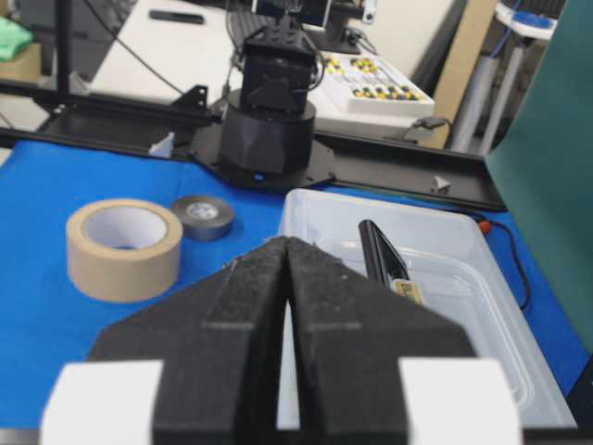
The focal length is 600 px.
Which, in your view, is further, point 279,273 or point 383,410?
point 279,273

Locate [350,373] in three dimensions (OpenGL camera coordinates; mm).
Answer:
(8, -19, -78)

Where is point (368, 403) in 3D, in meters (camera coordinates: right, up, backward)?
(0.010, -0.022, -0.076)

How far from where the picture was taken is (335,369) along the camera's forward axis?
7.9 centimetres

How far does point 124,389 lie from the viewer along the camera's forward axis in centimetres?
7.6

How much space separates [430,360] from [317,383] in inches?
0.60

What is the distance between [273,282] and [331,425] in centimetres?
5.0

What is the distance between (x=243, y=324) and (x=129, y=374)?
0.065 feet

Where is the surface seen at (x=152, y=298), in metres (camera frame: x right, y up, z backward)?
(-0.127, -0.060, -0.544)

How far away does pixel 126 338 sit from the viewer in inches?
3.30

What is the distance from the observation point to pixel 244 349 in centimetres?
8.5

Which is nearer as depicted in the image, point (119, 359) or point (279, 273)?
point (119, 359)

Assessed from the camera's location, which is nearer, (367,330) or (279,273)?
(367,330)

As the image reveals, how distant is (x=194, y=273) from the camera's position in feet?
1.936

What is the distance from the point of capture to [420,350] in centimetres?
8.1

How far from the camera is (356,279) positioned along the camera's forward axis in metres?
0.114

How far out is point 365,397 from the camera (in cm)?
7.7

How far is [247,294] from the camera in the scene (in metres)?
0.106
